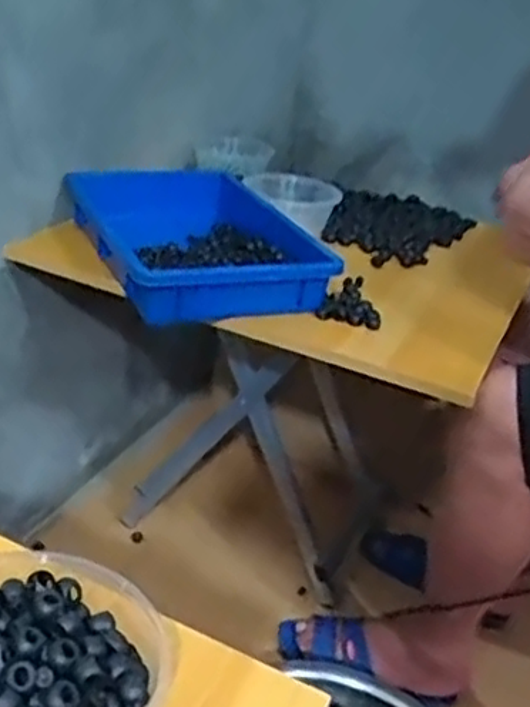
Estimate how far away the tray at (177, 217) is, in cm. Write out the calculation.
Edges: (99, 254), (339, 256)
Physical size ≈ 27.8 cm
Size in pixels = √((339 - 99)² + (256 - 254)²) = 240 px
Focal length ≈ 830 px
Distance = focal length × physical size / size in pixels = 830 × 27.8 / 240 = 96.1 cm
